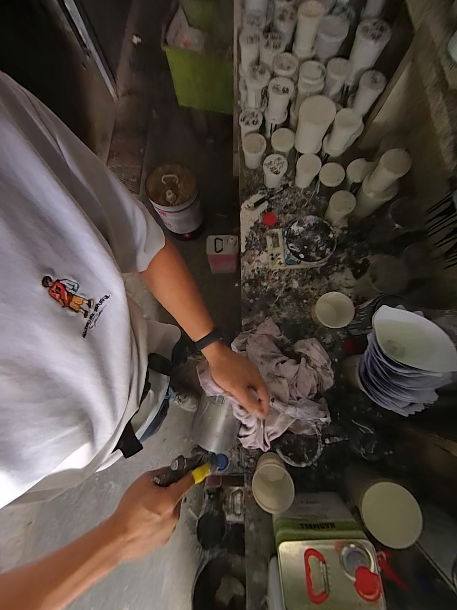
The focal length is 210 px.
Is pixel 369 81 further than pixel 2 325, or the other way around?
pixel 369 81

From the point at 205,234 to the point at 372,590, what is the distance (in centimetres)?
162.9

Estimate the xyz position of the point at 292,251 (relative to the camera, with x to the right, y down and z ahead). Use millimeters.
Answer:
(193, -160, 644)

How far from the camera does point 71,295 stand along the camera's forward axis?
208mm

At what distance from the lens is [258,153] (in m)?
0.651

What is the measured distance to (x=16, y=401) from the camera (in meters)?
0.179

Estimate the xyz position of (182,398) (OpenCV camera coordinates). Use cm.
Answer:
(-25.1, 51.3, 117.1)

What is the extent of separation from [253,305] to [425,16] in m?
0.793

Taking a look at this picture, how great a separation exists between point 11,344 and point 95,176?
0.634ft

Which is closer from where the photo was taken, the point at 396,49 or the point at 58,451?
the point at 58,451

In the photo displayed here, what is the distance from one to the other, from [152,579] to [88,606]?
345mm

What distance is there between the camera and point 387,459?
549mm

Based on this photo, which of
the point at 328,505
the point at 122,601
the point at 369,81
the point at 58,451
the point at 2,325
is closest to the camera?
the point at 2,325

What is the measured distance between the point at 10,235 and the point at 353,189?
0.825 meters

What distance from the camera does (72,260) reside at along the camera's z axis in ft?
0.673

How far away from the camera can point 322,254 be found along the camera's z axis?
2.099ft

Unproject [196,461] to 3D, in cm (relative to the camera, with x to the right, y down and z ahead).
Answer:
(-5.8, 28.5, 39.1)

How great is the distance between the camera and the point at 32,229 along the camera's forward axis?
0.170m

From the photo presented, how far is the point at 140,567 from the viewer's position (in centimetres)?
109.5

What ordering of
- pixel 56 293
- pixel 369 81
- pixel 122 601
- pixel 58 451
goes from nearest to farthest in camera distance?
pixel 56 293, pixel 58 451, pixel 369 81, pixel 122 601

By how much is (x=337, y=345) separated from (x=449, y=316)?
263 millimetres

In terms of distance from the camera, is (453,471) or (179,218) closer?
(453,471)

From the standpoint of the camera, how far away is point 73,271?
20.7 cm
